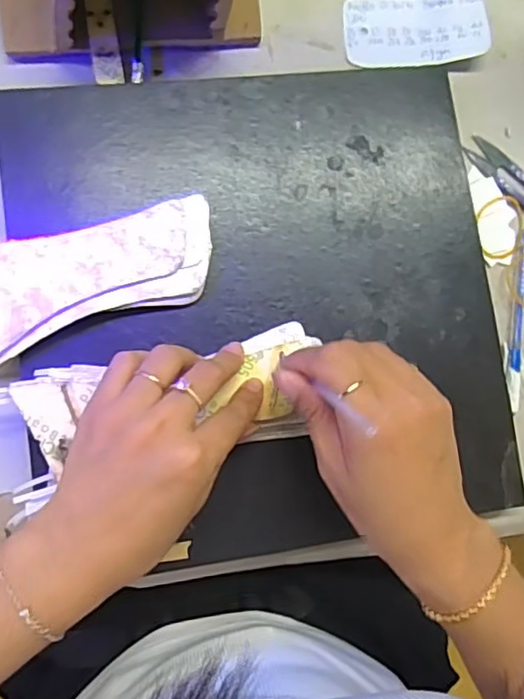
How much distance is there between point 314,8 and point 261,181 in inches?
5.56

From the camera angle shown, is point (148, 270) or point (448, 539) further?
point (148, 270)

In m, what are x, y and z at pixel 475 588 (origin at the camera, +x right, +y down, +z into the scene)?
(0.105, 0.118, 0.299)

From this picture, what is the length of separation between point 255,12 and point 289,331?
0.223m

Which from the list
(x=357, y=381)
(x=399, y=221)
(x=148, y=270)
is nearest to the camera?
(x=357, y=381)

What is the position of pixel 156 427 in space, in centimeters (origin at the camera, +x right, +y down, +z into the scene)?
(-4.9, 3.6, 28.0)

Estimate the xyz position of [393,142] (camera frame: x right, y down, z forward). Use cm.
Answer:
(8.8, -13.8, 39.9)

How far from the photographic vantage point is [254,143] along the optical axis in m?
0.386

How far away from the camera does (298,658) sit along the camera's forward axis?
35.1 cm

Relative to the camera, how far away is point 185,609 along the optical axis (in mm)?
404

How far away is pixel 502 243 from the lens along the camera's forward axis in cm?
42.8

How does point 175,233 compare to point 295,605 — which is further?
point 295,605

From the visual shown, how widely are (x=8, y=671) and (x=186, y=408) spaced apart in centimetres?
14.4

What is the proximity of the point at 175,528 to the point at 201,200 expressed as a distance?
0.640ft

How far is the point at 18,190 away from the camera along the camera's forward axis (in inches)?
14.68

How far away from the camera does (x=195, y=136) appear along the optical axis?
0.381 meters

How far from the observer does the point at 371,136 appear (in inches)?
15.63

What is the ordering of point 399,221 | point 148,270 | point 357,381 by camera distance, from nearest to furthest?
point 357,381 → point 148,270 → point 399,221

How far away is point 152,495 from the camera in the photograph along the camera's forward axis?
28.1 cm

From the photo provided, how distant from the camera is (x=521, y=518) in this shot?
0.427 m

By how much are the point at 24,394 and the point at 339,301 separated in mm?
199

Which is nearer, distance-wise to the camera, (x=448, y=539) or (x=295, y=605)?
(x=448, y=539)

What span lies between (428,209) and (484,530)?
0.208 metres
